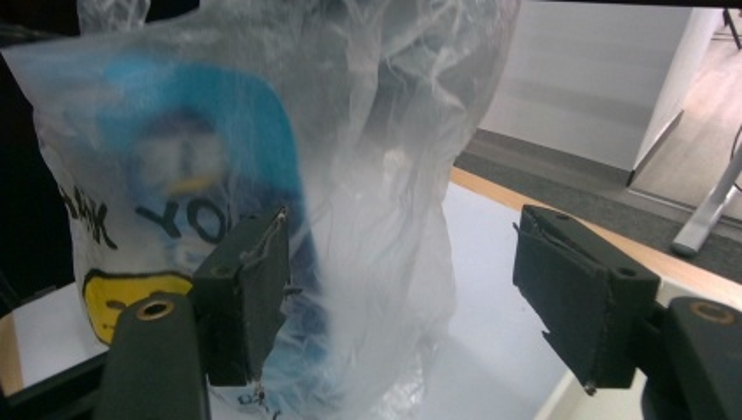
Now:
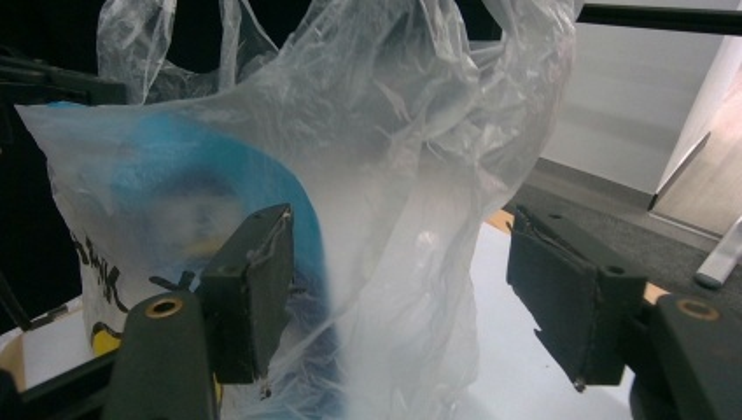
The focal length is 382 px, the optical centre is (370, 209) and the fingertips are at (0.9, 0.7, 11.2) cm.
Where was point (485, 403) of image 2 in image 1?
[466, 342]
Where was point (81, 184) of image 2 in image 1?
[68, 125]
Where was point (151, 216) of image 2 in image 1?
[137, 152]
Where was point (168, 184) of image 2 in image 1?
[153, 119]
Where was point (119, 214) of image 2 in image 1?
[105, 152]
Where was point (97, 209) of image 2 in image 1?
[84, 150]
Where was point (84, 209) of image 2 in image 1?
[72, 154]
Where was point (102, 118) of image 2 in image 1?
[85, 48]
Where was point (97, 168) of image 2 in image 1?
[82, 106]
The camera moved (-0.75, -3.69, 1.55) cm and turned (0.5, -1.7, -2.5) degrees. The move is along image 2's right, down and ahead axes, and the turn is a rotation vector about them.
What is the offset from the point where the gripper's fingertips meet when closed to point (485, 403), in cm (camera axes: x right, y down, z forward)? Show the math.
In image 1: (466, 342)
Lens distortion: small
Without the rotation = (466, 342) rotated by (-0.5, 1.7, 2.5) degrees = (472, 351)
Parallax in y = 351 - 403 = -52 px
Pixels from centre = 351 - 209 = 142 px
Depth = (focal length · move down - pixels from centre · move ahead) / parallax = (382 · (-3.69) - 142 · 1.55) / (-52) = (-1409.58 - 220.1) / (-52) = -1629.68 / (-52) = 31.3 cm
Right of the camera = (x - centre x) · depth / focal length = (485 - 370) · 31.3 / 382 = 9.4 cm
Down from the camera = (y - centre y) · depth / focal length = (403 - 209) · 31.3 / 382 = 15.9 cm
From the fingertips = (right, down, depth) - fingertips = (9.4, 15.9, 31.3) - (0.9, 0.7, 11.2) = (8.5, 15.2, 20.1) cm
Would the fingertips close on that exact spot? no
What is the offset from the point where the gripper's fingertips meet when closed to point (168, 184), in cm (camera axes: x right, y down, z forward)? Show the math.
In image 1: (153, 119)
Lens distortion: small
Without the rotation = (153, 119) rotated by (-0.5, 1.7, 2.5) degrees = (172, 115)
Parallax in y = 115 - 184 = -69 px
Pixels from centre = 115 - 209 = -94 px
Depth = (focal length · move down - pixels from centre · move ahead) / parallax = (382 · (-3.69) - (-94) · 1.55) / (-69) = (-1409.58 - (-145.7)) / (-69) = -1263.88 / (-69) = 18.3 cm
Right of the camera = (x - centre x) · depth / focal length = (168 - 370) · 18.3 / 382 = -9.7 cm
Down from the camera = (y - centre y) · depth / focal length = (184 - 209) · 18.3 / 382 = -1.2 cm
From the fingertips = (right, down, depth) - fingertips = (-9.7, -1.2, 18.3) - (0.9, 0.7, 11.2) = (-10.6, -1.9, 7.1) cm
Would the fingertips close on that exact spot? no
